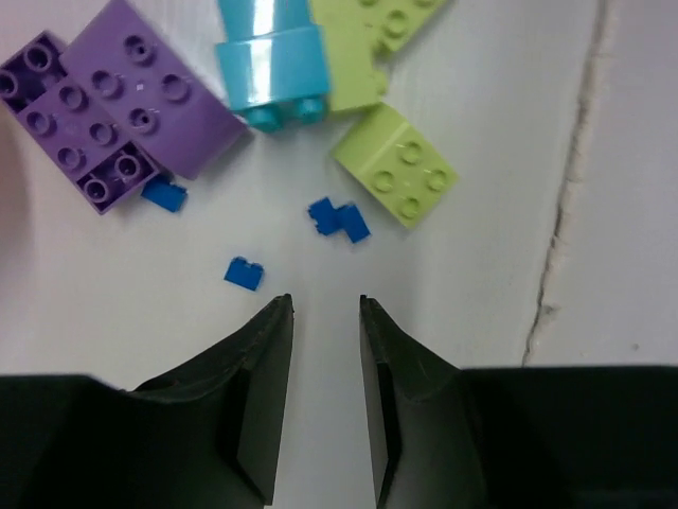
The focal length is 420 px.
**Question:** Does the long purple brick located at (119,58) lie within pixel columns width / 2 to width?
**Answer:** no

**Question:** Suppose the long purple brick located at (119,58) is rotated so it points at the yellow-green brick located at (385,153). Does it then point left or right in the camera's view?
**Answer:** right

